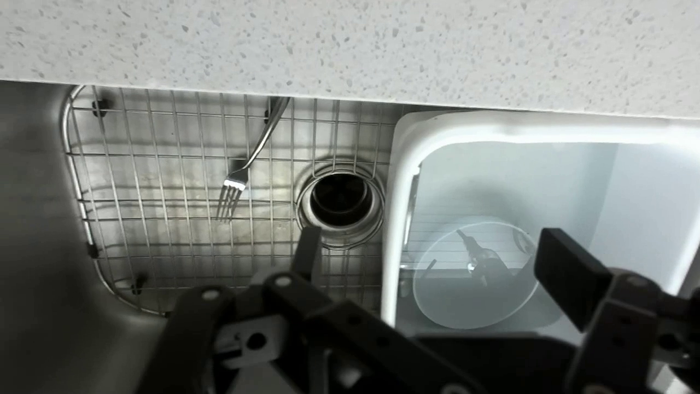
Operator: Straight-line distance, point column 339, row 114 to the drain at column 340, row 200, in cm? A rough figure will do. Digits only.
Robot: 13
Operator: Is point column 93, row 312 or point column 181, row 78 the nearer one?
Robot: point column 181, row 78
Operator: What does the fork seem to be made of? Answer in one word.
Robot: Metal
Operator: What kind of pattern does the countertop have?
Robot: The pale countertop is dotted with small grey speckles.
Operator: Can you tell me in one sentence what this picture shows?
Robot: A robot gripper hovers over a kitchen sink with a fork on a wire rack beside the drain and a white tub holding a round, translucent item.
